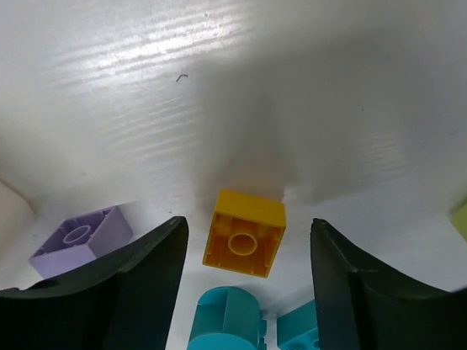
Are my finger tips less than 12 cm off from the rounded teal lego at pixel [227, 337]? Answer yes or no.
Yes.
